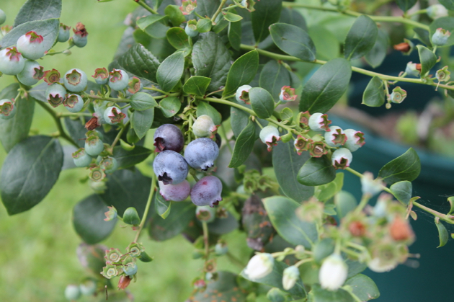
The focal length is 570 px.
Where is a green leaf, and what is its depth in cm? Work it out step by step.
Location: (290, 171)
Edge pixels: (279, 141), (300, 201)
Size in the image = sqrt((300 - 279)^2 + (201 - 141)^2) = 64 px
Actual size: about 2.8 cm
Distance = focal length * actual size / size in the image = 570 * 2.8 / 64 = 24.9 cm
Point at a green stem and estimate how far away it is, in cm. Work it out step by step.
Location: (147, 207)
Edge pixels: (136, 241), (156, 175)
Size in the image = sqrt((156 - 136)^2 + (241 - 175)^2) = 69 px
Actual size: about 3.1 cm
Distance = focal length * actual size / size in the image = 570 * 3.1 / 69 = 25.6 cm
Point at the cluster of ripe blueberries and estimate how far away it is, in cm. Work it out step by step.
Location: (181, 164)
Edge pixels: (159, 127), (212, 207)
Size in the image = sqrt((212 - 159)^2 + (207 - 127)^2) = 96 px
Actual size: about 3.7 cm
Distance = focal length * actual size / size in the image = 570 * 3.7 / 96 = 22.0 cm
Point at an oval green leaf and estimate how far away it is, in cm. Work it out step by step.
Location: (326, 86)
Edge pixels: (303, 111), (347, 60)
Size in the image = sqrt((347 - 303)^2 + (111 - 60)^2) = 67 px
Actual size: about 2.9 cm
Distance = focal length * actual size / size in the image = 570 * 2.9 / 67 = 24.7 cm
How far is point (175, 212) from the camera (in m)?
0.316
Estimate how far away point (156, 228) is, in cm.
31.7
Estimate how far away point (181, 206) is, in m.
0.318
